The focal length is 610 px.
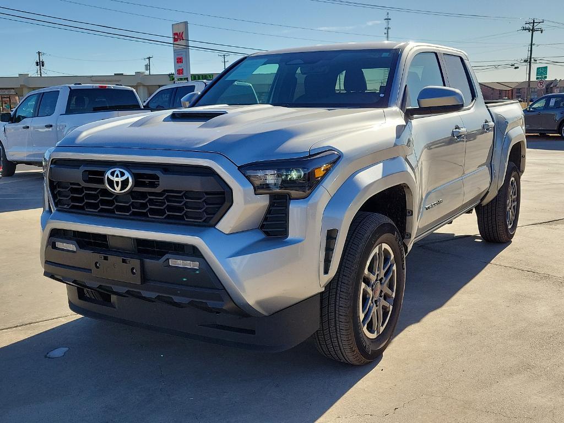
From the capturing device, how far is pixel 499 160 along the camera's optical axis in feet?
18.6

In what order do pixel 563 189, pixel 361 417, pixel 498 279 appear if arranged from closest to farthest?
1. pixel 361 417
2. pixel 498 279
3. pixel 563 189

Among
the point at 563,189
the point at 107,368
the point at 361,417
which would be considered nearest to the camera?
the point at 361,417

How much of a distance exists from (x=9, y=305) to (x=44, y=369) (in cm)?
127

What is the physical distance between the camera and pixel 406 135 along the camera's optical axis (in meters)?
3.77

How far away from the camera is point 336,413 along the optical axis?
9.53 feet

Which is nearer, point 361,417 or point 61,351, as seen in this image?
point 361,417

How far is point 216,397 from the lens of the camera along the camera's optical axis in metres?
3.07

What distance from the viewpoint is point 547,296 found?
4613mm

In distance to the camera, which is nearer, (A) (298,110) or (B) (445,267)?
(A) (298,110)

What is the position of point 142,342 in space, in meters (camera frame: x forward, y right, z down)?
(3.80, -0.87, 0.82)

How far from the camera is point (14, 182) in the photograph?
41.7 ft

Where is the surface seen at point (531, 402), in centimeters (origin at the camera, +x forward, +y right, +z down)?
(298, 123, 94)

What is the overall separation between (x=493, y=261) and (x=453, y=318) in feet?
5.63

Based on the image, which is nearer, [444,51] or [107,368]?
[107,368]

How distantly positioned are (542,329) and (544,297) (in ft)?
2.34

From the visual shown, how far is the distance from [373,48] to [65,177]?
7.91ft

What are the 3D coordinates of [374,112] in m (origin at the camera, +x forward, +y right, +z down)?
(3.70, 0.56, -0.60)

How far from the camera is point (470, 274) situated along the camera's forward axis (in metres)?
5.25

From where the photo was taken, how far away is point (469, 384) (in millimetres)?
3184

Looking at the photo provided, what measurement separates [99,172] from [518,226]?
556cm

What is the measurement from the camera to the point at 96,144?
10.4 ft

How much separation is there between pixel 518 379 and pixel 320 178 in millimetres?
1547
